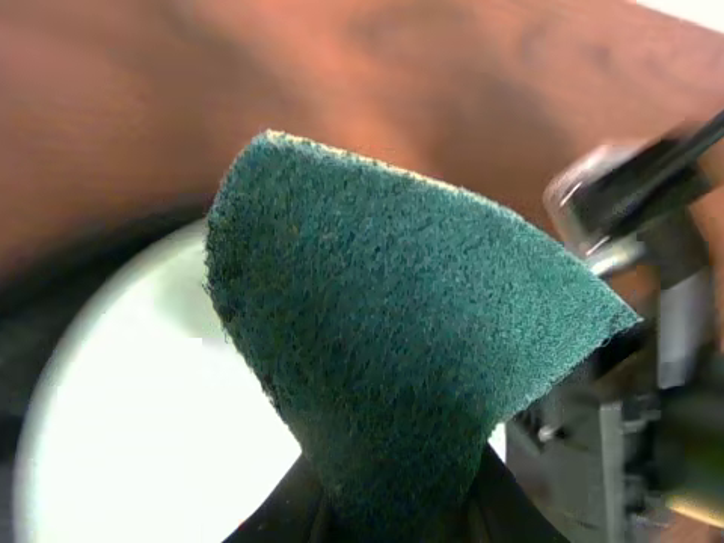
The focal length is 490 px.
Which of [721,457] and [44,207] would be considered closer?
[721,457]

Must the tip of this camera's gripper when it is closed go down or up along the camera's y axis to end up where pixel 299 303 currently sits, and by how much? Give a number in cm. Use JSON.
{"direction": "up", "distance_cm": 2.9}

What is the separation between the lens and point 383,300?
0.073 meters

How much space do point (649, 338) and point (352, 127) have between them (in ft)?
0.567

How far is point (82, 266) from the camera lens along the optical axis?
185mm

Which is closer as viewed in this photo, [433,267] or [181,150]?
[433,267]

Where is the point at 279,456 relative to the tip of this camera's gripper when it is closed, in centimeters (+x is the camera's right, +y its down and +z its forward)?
(-3.9, 4.1, 10.7)

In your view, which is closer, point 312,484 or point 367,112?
point 312,484

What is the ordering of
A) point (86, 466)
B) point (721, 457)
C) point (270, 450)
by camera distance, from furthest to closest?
point (270, 450) > point (86, 466) > point (721, 457)

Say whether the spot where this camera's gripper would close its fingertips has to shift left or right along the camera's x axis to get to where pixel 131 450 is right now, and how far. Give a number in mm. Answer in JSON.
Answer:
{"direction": "left", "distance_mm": 88}

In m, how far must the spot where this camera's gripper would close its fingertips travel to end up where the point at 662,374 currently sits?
0.099

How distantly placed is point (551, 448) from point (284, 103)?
19.3 cm

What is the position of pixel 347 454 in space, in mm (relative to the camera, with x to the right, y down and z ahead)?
(-2, 27, 73)

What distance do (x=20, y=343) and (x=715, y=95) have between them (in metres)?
0.586

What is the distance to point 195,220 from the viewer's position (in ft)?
0.688

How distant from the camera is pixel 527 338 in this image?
7.6cm

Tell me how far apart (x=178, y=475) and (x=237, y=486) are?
0.073 feet

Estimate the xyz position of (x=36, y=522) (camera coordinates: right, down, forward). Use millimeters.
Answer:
(-103, 80, 162)

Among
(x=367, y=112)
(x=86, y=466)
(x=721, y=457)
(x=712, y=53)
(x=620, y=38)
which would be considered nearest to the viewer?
(x=721, y=457)

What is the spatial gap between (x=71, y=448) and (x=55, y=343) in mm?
36

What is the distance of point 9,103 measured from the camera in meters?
0.191

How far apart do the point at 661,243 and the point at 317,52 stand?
0.193m

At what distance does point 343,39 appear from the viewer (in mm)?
266

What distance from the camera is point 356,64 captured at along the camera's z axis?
0.266 m

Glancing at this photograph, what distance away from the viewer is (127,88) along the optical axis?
210mm

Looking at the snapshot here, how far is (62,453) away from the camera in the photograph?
170 millimetres

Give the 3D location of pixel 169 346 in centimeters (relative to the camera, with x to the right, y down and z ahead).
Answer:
(-7.2, 2.8, 19.1)
